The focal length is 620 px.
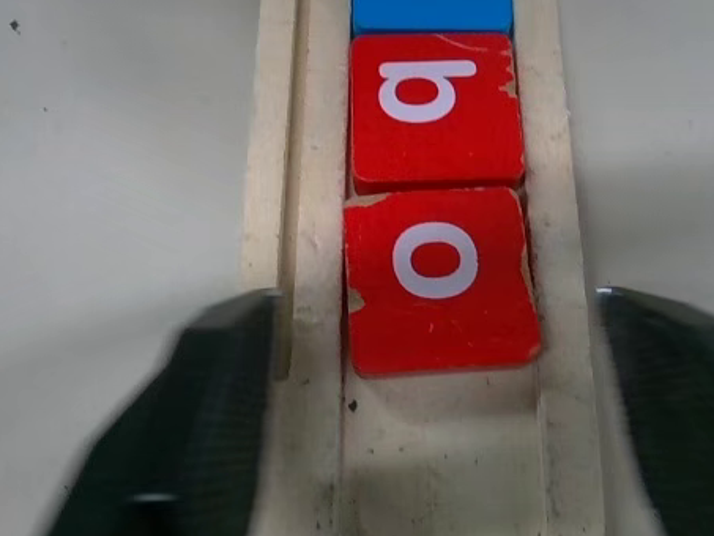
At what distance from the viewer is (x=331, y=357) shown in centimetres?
10.4

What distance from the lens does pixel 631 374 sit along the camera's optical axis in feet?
0.292

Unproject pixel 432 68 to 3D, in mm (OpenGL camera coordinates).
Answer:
(14, 37, -112)

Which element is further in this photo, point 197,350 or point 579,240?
point 579,240

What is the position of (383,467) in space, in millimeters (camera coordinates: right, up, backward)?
(4, -32, -101)

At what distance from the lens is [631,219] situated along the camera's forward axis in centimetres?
11.6

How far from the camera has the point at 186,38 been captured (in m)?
0.131

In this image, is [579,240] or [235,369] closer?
[235,369]

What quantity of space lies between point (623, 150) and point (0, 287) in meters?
0.122

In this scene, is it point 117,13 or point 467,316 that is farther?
point 117,13

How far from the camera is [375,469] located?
0.332 ft

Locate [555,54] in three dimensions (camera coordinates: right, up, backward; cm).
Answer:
(4.0, 4.3, -12.2)

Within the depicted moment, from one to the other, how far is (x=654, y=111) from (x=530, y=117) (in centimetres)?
2.9

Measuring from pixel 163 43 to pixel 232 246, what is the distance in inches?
1.93

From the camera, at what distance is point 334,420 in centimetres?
10.2

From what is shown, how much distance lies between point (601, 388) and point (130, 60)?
4.46 inches

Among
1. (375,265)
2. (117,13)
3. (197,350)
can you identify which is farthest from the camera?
(117,13)

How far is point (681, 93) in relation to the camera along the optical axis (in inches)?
4.87

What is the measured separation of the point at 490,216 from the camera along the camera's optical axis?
103 millimetres

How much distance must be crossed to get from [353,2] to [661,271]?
0.254 ft

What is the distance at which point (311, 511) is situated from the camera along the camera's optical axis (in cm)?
9.8

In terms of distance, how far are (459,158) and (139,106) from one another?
6.7cm

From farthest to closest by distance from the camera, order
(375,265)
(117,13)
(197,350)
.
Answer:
(117,13) → (375,265) → (197,350)
